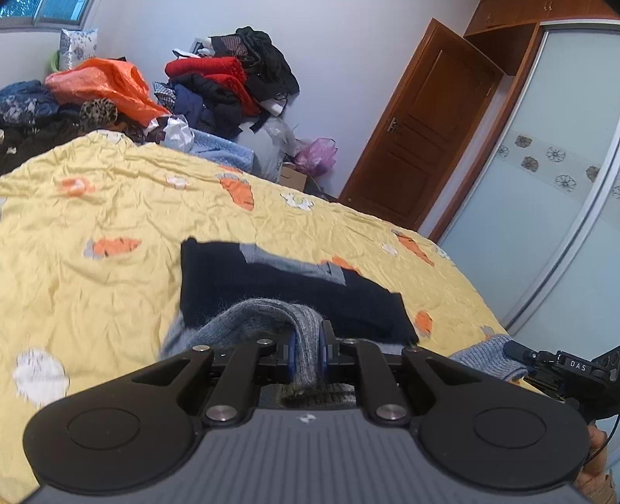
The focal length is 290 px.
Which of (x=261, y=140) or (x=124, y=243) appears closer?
(x=124, y=243)

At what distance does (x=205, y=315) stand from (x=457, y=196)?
5.260ft

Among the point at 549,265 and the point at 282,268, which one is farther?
the point at 549,265

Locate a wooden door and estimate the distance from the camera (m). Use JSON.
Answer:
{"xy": [419, 128], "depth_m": 2.294}

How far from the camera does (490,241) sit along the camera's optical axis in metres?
1.240

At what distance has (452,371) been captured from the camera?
0.253 feet

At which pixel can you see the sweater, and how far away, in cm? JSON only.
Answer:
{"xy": [492, 357], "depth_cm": 26.0}

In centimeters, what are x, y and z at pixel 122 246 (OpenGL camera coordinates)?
(-27.3, 1.6, -36.8)

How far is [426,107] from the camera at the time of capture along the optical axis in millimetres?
2187

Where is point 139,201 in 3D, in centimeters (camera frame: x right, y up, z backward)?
(-31.3, 10.6, -47.2)

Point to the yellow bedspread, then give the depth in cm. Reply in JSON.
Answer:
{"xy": [116, 217], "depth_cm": 41.2}

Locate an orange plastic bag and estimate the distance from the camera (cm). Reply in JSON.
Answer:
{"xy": [105, 87], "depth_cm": 66.6}

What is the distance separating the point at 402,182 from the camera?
257.9 cm

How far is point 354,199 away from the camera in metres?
2.646

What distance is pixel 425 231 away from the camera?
2776 mm

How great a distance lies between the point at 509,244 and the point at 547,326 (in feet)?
1.516

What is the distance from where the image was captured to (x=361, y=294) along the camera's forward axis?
527 millimetres

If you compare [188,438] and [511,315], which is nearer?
[188,438]

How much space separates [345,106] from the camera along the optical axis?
7.382 ft

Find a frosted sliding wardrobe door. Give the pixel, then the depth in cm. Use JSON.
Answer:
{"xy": [550, 194], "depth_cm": 90.0}

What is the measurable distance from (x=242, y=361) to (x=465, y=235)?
1643mm

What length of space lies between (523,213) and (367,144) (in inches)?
65.02
